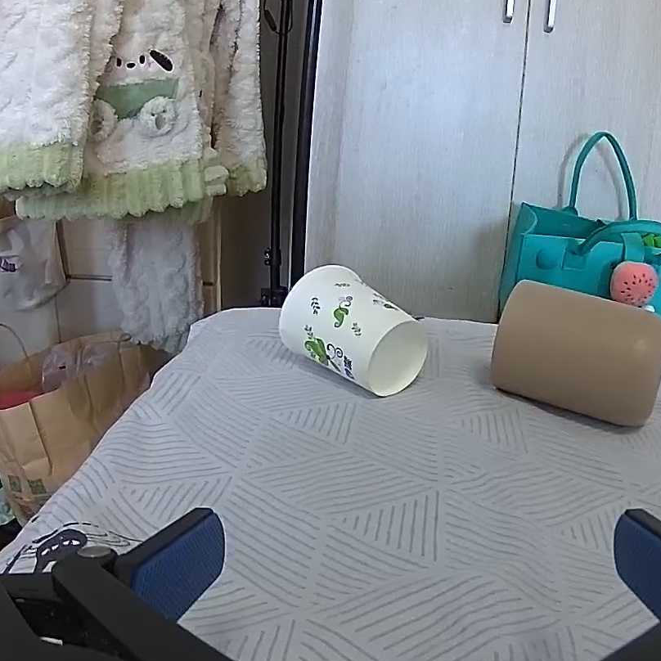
Because of the teal bag @ <561, 249>, which side of the frame is the risky lane, left or right? right
Mirror this picture across its horizontal midline: is the teal bag @ <561, 249> now left or right of centre? right
